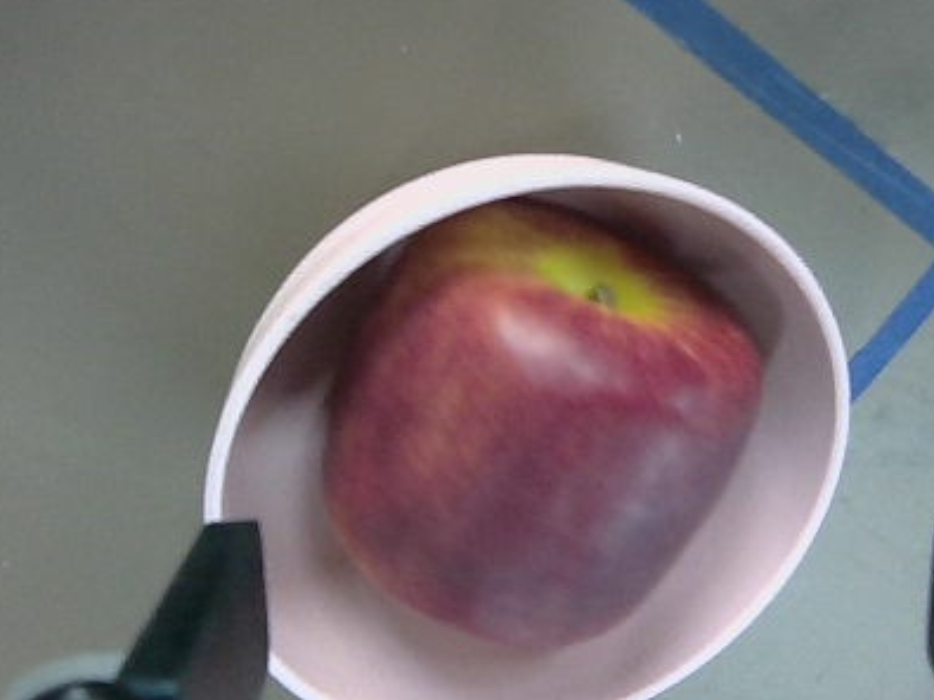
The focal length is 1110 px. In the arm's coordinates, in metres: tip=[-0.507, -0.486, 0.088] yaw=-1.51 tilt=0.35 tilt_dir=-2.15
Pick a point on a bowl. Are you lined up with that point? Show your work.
Bowl: pixel (396, 675)
Going straight down, the gripper lands at: (556, 483)
Offset right in the image ≈ -0.025 m
Offset up in the image ≈ -0.055 m
Image right, in the arm's axes = (cos(yaw), sin(yaw)) = (cos(-1.51), sin(-1.51)) = (0.061, -0.998)
Image up, in the arm's axes = (-sin(yaw), cos(yaw)) = (0.998, 0.061)
Move = offset right * image right + offset up * image up = -0.025 * (0.061, -0.998) + (-0.055) * (0.998, 0.061) = (-0.056, 0.022) m
New position = tip + move = (-0.507, -0.486) + (-0.056, 0.022) = (-0.563, -0.464) m
Distance to move = sqrt((-0.056)^2 + 0.022^2) = 0.060 m
Lined up (within 0.02 m)? 0.060 >= 0.02, so no
